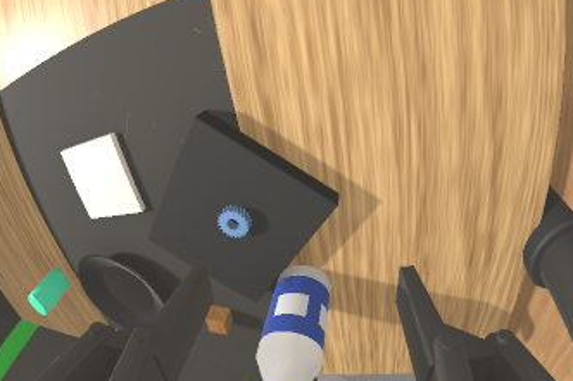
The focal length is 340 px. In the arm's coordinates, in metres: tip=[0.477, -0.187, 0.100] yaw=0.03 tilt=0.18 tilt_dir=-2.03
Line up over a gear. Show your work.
Gear: at (232, 224)
Spot straight below the gripper: (335, 130)
Offset right in the picture ~ -0.086 m
Offset up in the picture ~ -0.074 m
Picture right, in the arm's axes = (cos(yaw), sin(yaw)) = (cos(0.03), sin(0.03)) = (1.000, 0.030)
Picture up, in the arm's axes = (-sin(yaw), cos(yaw)) = (-0.030, 1.000)
Move = offset right * picture right + offset up * picture up = -0.086 * (1.000, 0.030) + (-0.074) * (-0.030, 1.000) = (-0.084, -0.077) m
Target = tip + move = (0.477, -0.187) + (-0.084, -0.077) = (0.393, -0.264) m
Length of the move = sqrt((-0.084)**2 + (-0.077)**2) = 0.114 m
Lined up before moving (within 0.02 m)? 0.114 >= 0.02, so no
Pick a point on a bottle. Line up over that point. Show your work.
Bottle: at (294, 338)
Spot straight below the gripper: (335, 130)
Offset right in the picture ~ -0.026 m
Offset up in the picture ~ -0.136 m
Picture right, in the arm's axes = (cos(yaw), sin(yaw)) = (cos(0.03), sin(0.03)) = (1.000, 0.030)
Picture up, in the arm's axes = (-sin(yaw), cos(yaw)) = (-0.030, 1.000)
Move = offset right * picture right + offset up * picture up = -0.026 * (1.000, 0.030) + (-0.136) * (-0.030, 1.000) = (-0.022, -0.137) m
Target = tip + move = (0.477, -0.187) + (-0.022, -0.137) = (0.455, -0.324) m
Length of the move = sqrt((-0.022)**2 + (-0.137)**2) = 0.139 m
Lined up before moving (within 0.02 m)? 0.139 >= 0.02, so no
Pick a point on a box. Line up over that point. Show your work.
Box: at (249, 185)
Spot straight below the gripper: (335, 130)
Offset right in the picture ~ -0.066 m
Offset up in the picture ~ -0.038 m
Picture right, in the arm's axes = (cos(yaw), sin(yaw)) = (cos(0.03), sin(0.03)) = (1.000, 0.030)
Picture up, in the arm's axes = (-sin(yaw), cos(yaw)) = (-0.030, 1.000)
Move = offset right * picture right + offset up * picture up = -0.066 * (1.000, 0.030) + (-0.038) * (-0.030, 1.000) = (-0.065, -0.040) m
Target = tip + move = (0.477, -0.187) + (-0.065, -0.040) = (0.412, -0.227) m
Length of the move = sqrt((-0.065)**2 + (-0.040)**2) = 0.076 m
Lined up before moving (within 0.02 m)? 0.076 >= 0.02, so no
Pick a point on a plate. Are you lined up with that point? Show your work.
Plate: at (118, 290)
Spot straight below the gripper: (335, 130)
Offset right in the picture ~ -0.289 m
Offset up in the picture ~ -0.211 m
Picture right, in the arm's axes = (cos(yaw), sin(yaw)) = (cos(0.03), sin(0.03)) = (1.000, 0.030)
Picture up, in the arm's axes = (-sin(yaw), cos(yaw)) = (-0.030, 1.000)
Move = offset right * picture right + offset up * picture up = -0.289 * (1.000, 0.030) + (-0.211) * (-0.030, 1.000) = (-0.283, -0.220) m
Target = tip + move = (0.477, -0.187) + (-0.283, -0.220) = (0.194, -0.407) m
Length of the move = sqrt((-0.283)**2 + (-0.220)**2) = 0.358 m
Lined up (within 0.02 m)? 0.358 >= 0.02, so no
